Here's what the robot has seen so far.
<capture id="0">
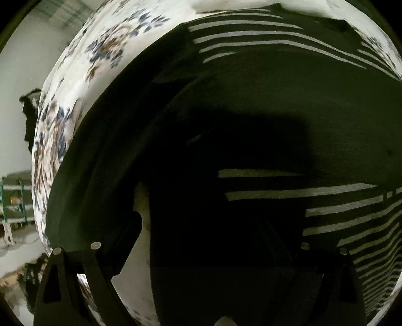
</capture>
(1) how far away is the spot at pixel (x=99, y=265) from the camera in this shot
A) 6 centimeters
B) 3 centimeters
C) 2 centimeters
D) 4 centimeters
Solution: A) 6 centimeters
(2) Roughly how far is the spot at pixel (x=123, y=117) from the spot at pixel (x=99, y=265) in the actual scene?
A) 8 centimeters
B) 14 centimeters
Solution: B) 14 centimeters
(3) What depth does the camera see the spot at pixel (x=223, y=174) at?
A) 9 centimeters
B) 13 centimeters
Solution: B) 13 centimeters
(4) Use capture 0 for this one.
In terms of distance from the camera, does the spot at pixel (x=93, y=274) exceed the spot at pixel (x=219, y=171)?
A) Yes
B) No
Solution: B) No
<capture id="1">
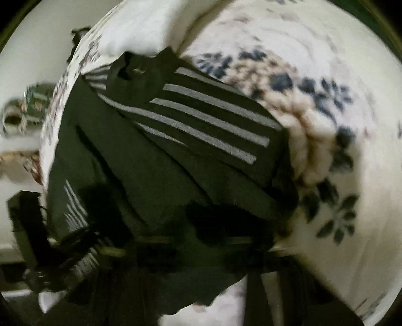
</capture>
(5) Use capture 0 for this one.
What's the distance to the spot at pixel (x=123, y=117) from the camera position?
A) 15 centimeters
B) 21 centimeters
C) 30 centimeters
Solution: A) 15 centimeters
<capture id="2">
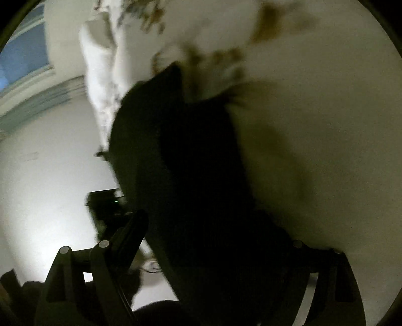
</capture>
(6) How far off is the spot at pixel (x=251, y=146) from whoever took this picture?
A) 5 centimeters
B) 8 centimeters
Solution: B) 8 centimeters
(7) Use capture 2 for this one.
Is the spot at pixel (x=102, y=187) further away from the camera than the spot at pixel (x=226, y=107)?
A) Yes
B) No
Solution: A) Yes
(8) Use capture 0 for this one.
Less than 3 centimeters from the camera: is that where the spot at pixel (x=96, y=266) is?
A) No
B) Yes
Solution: A) No
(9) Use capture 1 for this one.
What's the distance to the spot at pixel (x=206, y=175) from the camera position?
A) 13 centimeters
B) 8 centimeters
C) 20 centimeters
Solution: A) 13 centimeters
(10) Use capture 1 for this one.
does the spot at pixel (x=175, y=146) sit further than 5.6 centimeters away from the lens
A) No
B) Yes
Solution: B) Yes
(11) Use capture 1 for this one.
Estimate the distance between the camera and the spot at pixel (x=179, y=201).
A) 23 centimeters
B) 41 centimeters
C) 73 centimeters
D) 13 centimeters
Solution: D) 13 centimeters
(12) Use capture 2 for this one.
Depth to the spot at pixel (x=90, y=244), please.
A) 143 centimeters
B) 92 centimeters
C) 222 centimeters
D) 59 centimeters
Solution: A) 143 centimeters
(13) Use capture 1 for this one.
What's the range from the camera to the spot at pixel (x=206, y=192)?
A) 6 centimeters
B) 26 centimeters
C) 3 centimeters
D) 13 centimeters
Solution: D) 13 centimeters
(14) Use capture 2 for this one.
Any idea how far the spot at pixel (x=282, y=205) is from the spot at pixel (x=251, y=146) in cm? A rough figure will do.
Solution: 4 centimeters
